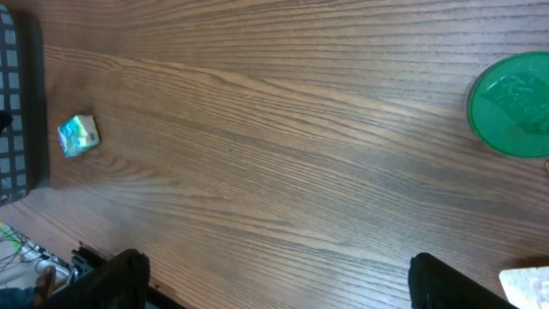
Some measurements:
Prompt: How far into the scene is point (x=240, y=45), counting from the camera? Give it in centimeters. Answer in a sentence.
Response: The z-distance from the camera to point (x=240, y=45) is 38.1 centimeters.

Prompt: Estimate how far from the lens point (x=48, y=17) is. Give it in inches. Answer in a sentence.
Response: The distance between the lens and point (x=48, y=17) is 22.2 inches.

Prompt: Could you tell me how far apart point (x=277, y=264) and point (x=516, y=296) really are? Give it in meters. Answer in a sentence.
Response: As the crow flies, point (x=277, y=264) to point (x=516, y=296) is 0.246 meters.

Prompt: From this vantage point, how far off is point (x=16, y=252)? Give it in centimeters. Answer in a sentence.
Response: Relative to the camera, point (x=16, y=252) sits at a depth of 293.2 centimeters.

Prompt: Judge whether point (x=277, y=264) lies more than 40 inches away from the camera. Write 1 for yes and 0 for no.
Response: 0

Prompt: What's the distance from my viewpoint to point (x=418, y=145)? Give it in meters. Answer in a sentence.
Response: Along the camera's viewing axis, point (x=418, y=145) is 0.301 meters out.

